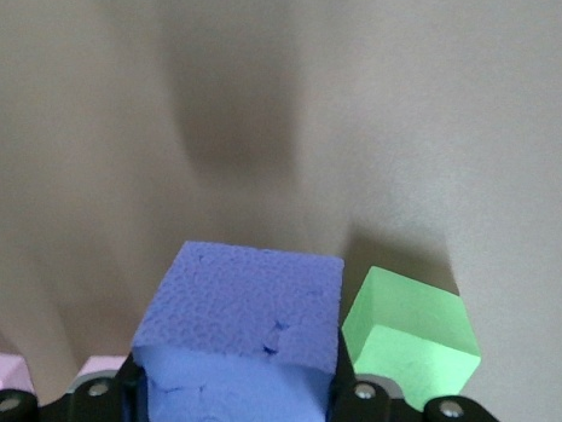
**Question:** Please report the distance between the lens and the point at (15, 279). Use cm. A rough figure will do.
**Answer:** Roughly 34 centimetres.

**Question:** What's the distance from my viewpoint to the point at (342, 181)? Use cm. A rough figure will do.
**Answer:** Roughly 28 centimetres.

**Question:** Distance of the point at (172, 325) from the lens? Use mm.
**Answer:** Roughly 132 millimetres.

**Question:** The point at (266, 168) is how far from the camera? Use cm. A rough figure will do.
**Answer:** Roughly 28 centimetres.

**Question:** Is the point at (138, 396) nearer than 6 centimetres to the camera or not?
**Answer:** No.

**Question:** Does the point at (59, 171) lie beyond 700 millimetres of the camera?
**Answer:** No.

